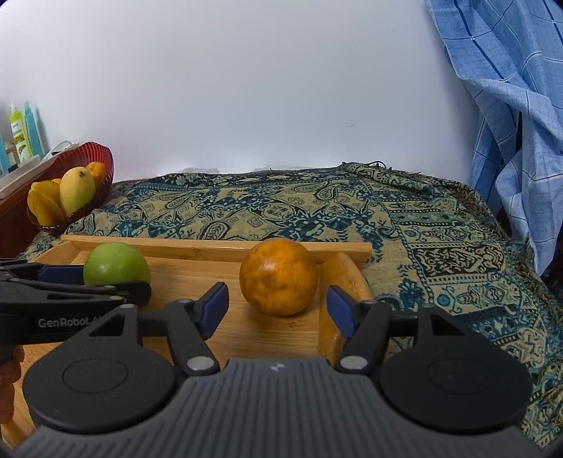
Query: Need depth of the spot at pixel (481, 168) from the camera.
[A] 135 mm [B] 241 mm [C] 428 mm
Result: [C]
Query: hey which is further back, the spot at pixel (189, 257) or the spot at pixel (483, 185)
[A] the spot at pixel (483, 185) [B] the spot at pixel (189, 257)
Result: [A]
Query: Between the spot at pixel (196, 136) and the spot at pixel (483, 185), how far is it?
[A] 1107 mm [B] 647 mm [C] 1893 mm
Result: [B]
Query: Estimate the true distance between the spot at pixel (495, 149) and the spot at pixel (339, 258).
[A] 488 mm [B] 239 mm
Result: [A]
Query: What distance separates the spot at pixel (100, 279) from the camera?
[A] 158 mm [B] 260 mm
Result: [A]
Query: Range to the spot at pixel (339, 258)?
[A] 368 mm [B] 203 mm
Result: [B]
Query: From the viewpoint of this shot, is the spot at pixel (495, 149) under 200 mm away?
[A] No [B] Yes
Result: [A]
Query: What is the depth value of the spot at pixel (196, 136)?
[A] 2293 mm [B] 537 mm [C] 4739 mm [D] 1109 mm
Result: [B]
